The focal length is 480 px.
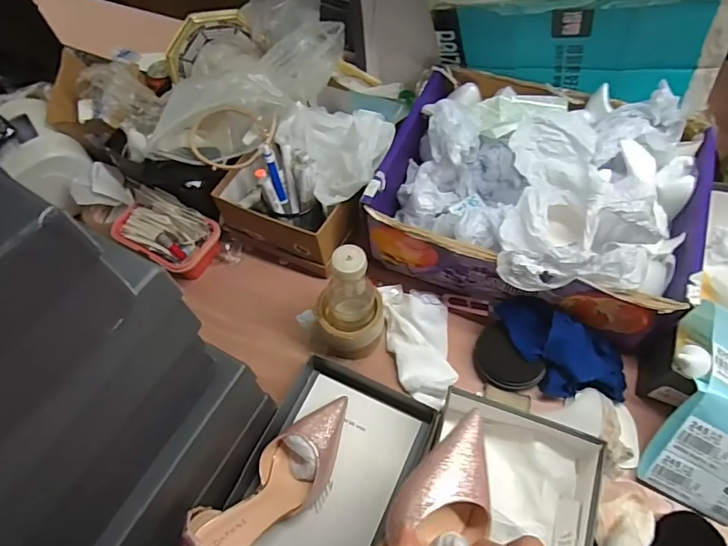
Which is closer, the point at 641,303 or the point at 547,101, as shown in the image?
the point at 641,303

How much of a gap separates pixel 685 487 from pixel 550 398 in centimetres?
16.7

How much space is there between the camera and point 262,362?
0.685m

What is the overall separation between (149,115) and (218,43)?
176 mm

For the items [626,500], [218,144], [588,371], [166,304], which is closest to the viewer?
[166,304]

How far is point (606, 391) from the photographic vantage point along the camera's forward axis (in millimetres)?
599

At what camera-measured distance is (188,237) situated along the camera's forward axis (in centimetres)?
75.1

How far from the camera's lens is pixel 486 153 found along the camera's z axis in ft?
2.292

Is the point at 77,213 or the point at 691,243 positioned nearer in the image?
the point at 691,243

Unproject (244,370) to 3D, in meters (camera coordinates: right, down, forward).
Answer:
(-0.123, 0.100, 0.491)

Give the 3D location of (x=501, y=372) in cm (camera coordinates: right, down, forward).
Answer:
(18.1, 13.1, 62.9)

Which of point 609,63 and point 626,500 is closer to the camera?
point 626,500

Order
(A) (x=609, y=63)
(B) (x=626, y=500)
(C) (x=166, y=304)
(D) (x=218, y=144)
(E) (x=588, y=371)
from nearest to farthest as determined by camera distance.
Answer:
(C) (x=166, y=304) < (B) (x=626, y=500) < (E) (x=588, y=371) < (A) (x=609, y=63) < (D) (x=218, y=144)

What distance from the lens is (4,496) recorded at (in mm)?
289

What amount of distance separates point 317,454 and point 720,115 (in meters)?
0.922

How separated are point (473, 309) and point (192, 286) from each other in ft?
1.421

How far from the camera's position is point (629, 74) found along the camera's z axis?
0.655 metres

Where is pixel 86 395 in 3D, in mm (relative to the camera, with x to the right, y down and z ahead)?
(-177, 79, 307)

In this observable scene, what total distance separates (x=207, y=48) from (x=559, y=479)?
832 millimetres

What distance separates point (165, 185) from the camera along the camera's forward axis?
70.9 cm

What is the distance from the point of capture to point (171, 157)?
0.686m

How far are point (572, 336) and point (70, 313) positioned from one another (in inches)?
21.42

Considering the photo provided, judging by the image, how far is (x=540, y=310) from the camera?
0.620 m
